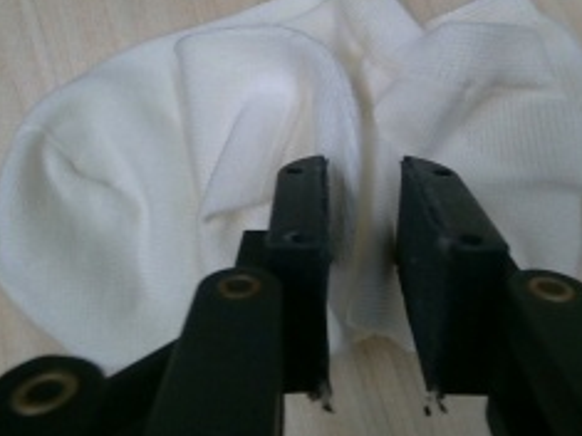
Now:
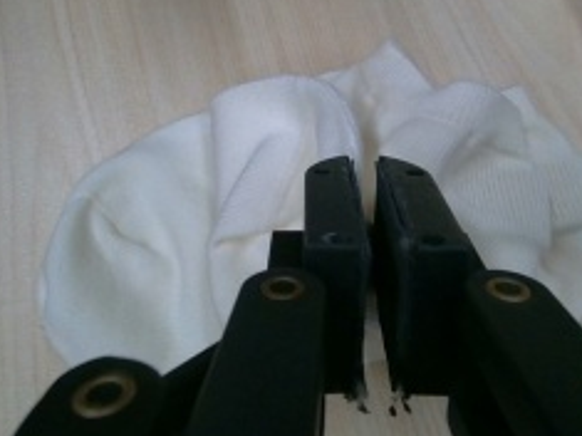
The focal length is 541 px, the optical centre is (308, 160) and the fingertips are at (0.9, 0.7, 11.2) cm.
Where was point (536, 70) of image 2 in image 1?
out of view
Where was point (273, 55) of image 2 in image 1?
out of view
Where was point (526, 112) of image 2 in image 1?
[525, 10]
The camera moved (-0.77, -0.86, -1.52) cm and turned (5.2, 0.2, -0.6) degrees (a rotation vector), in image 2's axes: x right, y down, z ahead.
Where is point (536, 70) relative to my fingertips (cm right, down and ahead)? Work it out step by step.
Match in image 1: out of view, so can't triangulate
Estimated depth ~ 17.1 cm
Right of the camera = (x - centre x) * depth / focal length = (536 - 308) * 17.1 / 541 = 7.2 cm
Down from the camera = (y - centre y) * depth / focal length = (70 - 160) * 17.1 / 541 = -2.8 cm
Offset = (right, down, depth) - fingertips = (7.2, -2.8, 17.1) - (0.9, 0.7, 11.2) = (6.3, -3.5, 5.9) cm
Between the fingers? no
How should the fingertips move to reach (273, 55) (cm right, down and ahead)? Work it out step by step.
Match in image 1: out of view, so can't triangulate
Estimated depth ~ 17.7 cm
Right of the camera = (x - centre x) * depth / focal length = (273 - 308) * 17.7 / 541 = -1.1 cm
Down from the camera = (y - centre y) * depth / focal length = (55 - 160) * 17.7 / 541 = -3.4 cm
Offset = (right, down, depth) - fingertips = (-1.1, -3.4, 17.7) - (0.9, 0.7, 11.2) = (-2.0, -4.1, 6.5) cm
Between the fingers? no
